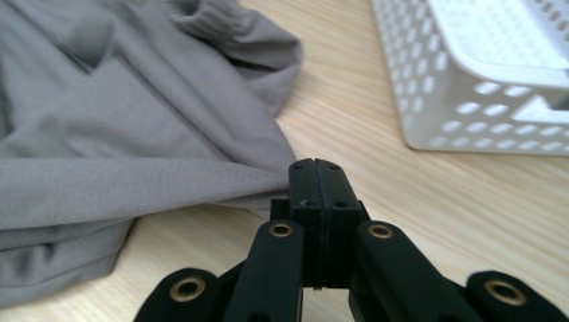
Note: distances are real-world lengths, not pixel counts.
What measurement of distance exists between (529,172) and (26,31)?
37.0 centimetres

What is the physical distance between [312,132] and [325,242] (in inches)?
4.76

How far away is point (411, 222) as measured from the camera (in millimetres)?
163

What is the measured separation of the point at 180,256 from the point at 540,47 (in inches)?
12.84

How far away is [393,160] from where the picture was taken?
0.601 feet

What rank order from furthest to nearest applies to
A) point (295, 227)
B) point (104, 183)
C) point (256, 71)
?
point (256, 71), point (104, 183), point (295, 227)

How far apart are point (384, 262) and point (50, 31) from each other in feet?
0.915

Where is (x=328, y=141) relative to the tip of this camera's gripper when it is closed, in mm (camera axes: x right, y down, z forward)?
(19, -19, 76)

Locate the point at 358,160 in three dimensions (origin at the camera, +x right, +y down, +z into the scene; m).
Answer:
(0.047, 0.000, 0.182)

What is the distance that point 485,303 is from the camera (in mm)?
52

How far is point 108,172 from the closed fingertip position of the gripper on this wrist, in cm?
8.6

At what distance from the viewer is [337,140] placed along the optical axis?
0.189 meters

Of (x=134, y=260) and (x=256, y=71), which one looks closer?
(x=134, y=260)

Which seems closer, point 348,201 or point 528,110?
point 348,201

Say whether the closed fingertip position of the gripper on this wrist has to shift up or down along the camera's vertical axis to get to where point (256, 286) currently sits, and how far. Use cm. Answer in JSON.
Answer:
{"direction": "down", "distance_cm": 1.7}

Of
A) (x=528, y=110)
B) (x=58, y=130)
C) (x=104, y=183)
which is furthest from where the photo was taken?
(x=58, y=130)

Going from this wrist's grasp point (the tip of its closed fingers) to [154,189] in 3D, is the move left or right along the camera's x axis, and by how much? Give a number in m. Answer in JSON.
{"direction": "left", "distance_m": 0.062}

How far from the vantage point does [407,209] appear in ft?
0.546

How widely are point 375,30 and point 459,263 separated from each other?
196 millimetres

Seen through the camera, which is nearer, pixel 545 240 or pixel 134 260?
pixel 134 260

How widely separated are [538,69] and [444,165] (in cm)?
7.5

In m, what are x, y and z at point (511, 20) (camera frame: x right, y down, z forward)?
(0.213, -0.131, 0.270)

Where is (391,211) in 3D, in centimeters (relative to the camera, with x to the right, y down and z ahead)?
(6.1, 2.9, 16.5)

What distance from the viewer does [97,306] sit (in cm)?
13.3

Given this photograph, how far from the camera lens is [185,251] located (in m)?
0.143

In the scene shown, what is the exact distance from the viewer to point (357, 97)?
0.210 meters

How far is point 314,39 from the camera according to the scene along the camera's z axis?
0.793ft
